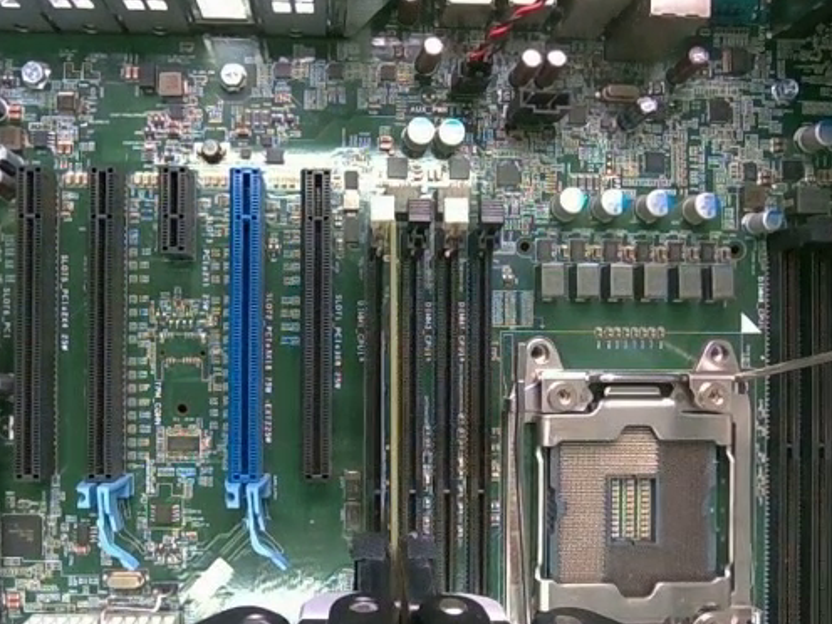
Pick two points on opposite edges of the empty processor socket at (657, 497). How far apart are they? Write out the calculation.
Actual size ~ 6.9 cm
Opposite edges: (532, 497), (750, 497)
Size in pixels = 750 - 532 = 218 px
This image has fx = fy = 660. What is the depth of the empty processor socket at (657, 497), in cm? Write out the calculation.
Distance = focal length * actual size / size in pixels = 660 * 6.9 / 218 = 20.9 cm
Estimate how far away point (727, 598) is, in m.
0.20
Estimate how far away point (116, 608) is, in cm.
19.4
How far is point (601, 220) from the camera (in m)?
0.20
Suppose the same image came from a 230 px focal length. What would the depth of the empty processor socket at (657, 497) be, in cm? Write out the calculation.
Distance = focal length * actual size / size in pixels = 230 * 6.9 / 218 = 7.3 cm
